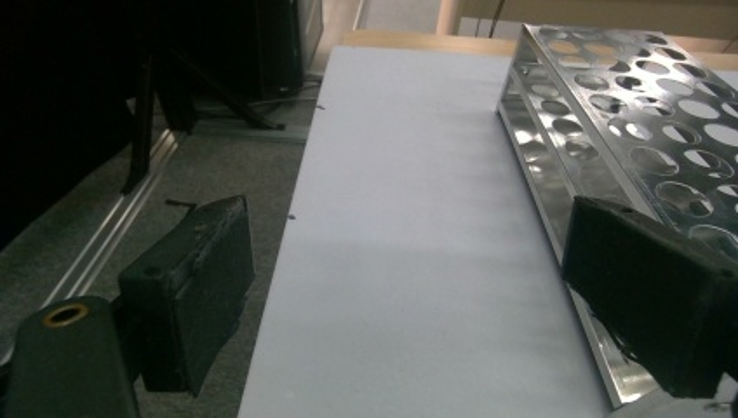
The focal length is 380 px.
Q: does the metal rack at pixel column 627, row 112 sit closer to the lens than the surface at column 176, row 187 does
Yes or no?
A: Yes
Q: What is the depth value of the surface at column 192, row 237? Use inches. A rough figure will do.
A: ~3 in
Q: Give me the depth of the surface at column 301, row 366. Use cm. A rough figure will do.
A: ~16 cm
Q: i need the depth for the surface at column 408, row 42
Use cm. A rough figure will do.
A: ~46 cm
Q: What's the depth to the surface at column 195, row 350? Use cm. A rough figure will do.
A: ~7 cm
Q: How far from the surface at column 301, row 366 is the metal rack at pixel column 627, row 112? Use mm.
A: ~200 mm
